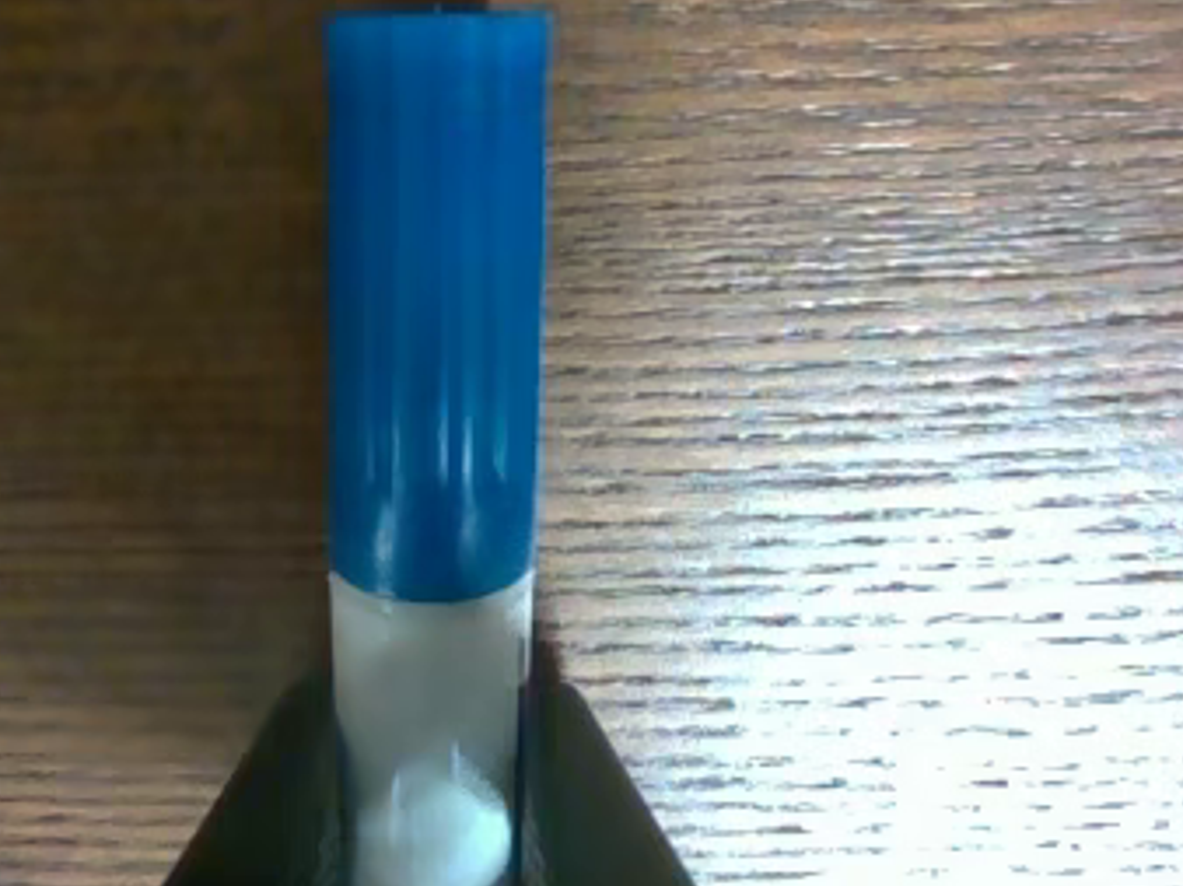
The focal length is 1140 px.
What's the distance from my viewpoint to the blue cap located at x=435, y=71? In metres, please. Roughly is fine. The depth is 0.07 metres.
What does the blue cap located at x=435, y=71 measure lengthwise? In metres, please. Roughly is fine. 0.04 metres.
